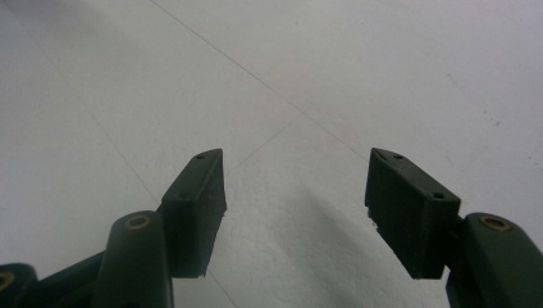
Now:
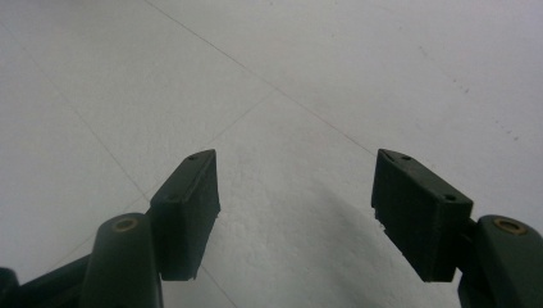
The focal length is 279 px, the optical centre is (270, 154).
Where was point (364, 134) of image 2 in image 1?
hidden
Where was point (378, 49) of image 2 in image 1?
[406, 74]
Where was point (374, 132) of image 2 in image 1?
hidden
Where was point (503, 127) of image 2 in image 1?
[537, 164]
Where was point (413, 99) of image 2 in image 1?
[442, 129]
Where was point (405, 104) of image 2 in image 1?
[434, 134]
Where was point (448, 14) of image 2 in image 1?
[477, 40]
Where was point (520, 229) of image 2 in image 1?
on the gripper
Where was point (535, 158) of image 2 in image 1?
out of view
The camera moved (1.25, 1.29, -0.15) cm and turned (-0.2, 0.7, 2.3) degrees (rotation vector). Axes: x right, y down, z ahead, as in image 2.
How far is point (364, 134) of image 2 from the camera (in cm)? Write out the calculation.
In image 1: hidden, so can't triangulate
Estimated depth: about 14.6 cm
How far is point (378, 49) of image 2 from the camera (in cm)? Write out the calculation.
In image 1: (406, 74)
Lens distortion: small
With the camera's turn undone = (406, 74) rotated by (0.2, -0.7, -2.3) degrees = (399, 68)
Disparity in x = 399 - 378 = 21 px
Pixels from centre = 399 - 270 = 129 px
Depth = (focal length * move right - pixels from centre * move ahead) / disparity = (279 * 1.25 - 129 * (-0.15)) / 21 = (348.75 - (-19.35)) / 21 = 368.1 / 21 = 17.5 cm
